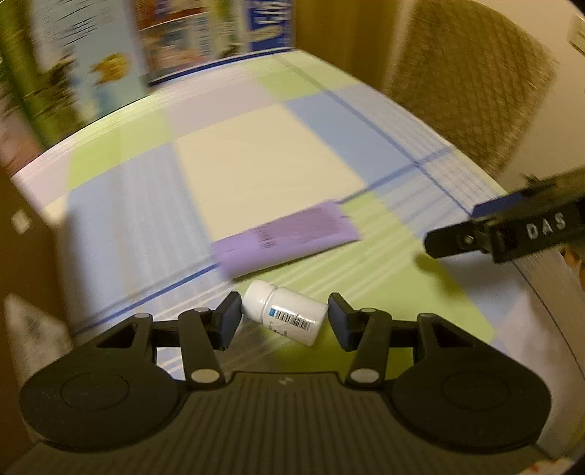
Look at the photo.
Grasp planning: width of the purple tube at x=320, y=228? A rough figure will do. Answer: I'd say 3 centimeters.
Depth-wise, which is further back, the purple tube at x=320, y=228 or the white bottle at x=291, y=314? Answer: The purple tube.
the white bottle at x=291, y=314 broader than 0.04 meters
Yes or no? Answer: no
